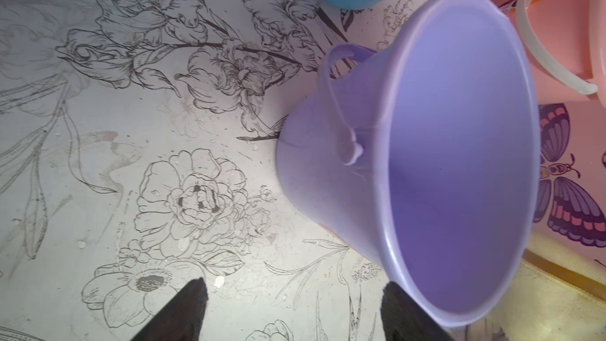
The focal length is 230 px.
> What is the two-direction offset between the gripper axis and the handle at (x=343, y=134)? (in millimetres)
25 right, 47 up
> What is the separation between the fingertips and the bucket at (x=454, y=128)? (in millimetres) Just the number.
233
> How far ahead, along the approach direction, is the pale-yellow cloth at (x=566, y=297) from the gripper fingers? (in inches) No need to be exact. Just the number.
3
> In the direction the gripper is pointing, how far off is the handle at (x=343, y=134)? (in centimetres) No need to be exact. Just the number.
5
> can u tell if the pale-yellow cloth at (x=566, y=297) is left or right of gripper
right
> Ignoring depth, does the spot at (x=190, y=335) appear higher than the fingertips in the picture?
no
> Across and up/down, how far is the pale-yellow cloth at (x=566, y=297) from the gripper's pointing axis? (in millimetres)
263 right, 121 down
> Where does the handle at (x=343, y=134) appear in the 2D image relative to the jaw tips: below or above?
above
